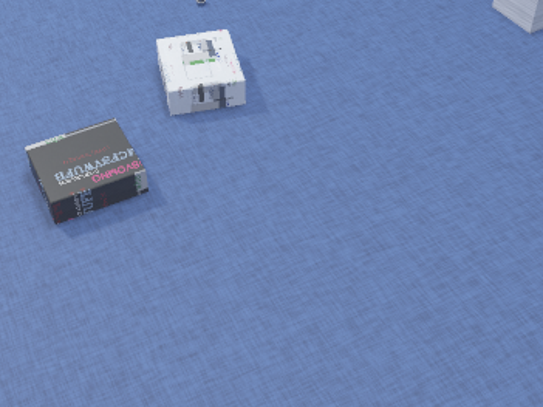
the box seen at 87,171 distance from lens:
733 millimetres
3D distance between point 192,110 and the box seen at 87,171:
137 millimetres
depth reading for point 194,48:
846 millimetres
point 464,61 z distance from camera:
881 millimetres
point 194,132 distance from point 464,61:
281 millimetres
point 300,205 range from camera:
747 millimetres
